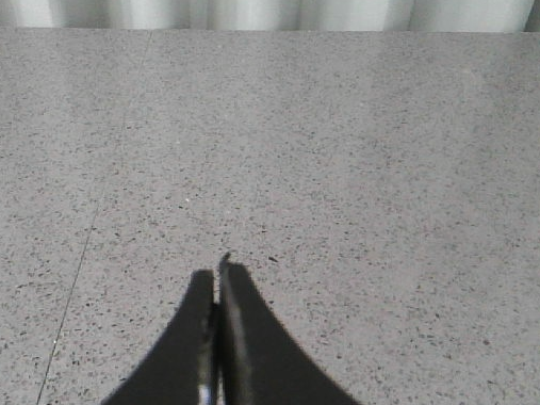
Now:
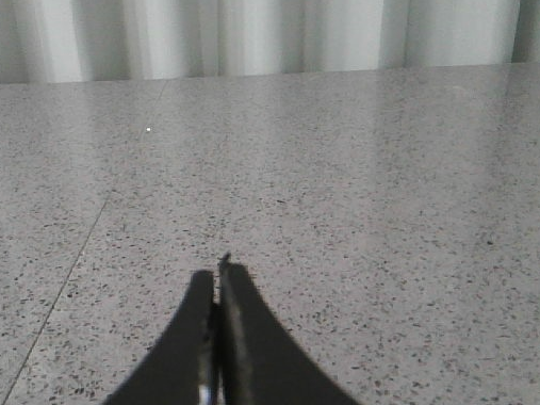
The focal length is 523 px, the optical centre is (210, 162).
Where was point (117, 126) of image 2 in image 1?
[95, 112]
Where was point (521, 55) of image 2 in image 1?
[534, 23]
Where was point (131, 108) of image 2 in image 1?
[110, 80]
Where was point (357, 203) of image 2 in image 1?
[352, 264]
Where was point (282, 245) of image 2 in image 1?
hidden
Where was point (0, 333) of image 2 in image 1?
out of view
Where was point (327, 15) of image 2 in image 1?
out of view
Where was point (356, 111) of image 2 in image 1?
[356, 104]
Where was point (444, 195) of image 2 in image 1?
[443, 257]
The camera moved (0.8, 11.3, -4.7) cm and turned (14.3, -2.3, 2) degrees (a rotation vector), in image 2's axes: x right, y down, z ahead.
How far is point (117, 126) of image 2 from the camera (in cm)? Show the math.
In image 1: (95, 112)
Lens distortion: small
Without the rotation = (95, 112) rotated by (-14.3, 2.3, -2) degrees = (117, 247)
Shift in y = 247 - 126 = 121 px
Pixels from centre = 247 - 162 = 85 px
Depth = (focal length * move down - pixels from centre * move ahead) / shift = (523 * 11.3 - 85 * (-4.7)) / 121 = (5909.9 - (-399.5)) / 121 = 6309.4 / 121 = 52.1 cm
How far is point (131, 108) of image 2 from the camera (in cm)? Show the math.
In image 1: (110, 80)
Lens distortion: small
Without the rotation = (110, 80) rotated by (-14.3, 2.3, -2) degrees = (132, 215)
Shift in y = 215 - 108 = 107 px
Pixels from centre = 215 - 162 = 53 px
Depth = (focal length * move down - pixels from centre * move ahead) / shift = (523 * 11.3 - 53 * (-4.7)) / 107 = (5909.9 - (-249.1)) / 107 = 6159 / 107 = 57.6 cm
